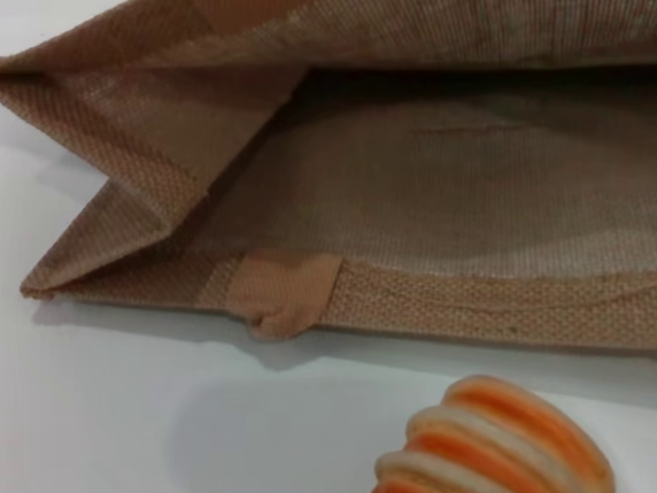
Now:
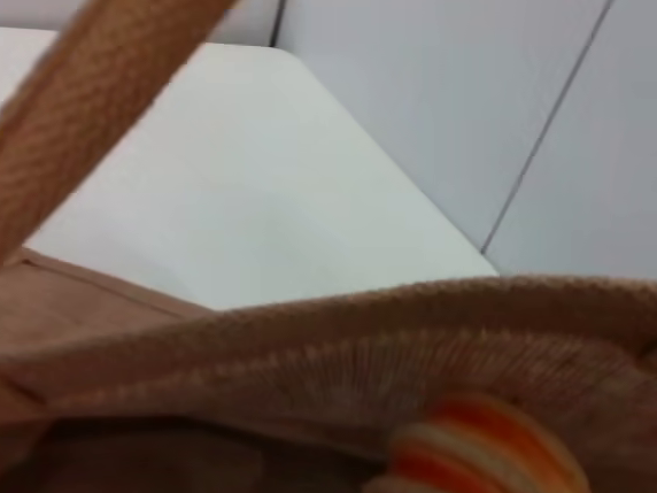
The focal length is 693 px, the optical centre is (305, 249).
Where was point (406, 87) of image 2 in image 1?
out of view
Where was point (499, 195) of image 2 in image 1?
out of view
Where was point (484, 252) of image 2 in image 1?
out of view
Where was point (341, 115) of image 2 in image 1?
out of view
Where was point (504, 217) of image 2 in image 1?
out of view
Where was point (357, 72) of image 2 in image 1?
out of view
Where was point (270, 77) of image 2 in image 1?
out of view
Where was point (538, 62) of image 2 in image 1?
out of view
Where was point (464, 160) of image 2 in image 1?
out of view
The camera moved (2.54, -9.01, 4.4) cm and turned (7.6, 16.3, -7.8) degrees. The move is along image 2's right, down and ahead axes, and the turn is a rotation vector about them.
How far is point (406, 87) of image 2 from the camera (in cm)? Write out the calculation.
Match in image 1: out of view, so can't triangulate
Depth by eye ≈ 56.8 cm
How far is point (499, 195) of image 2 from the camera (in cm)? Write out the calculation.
Match in image 1: out of view, so can't triangulate
Depth by eye ≈ 47.9 cm
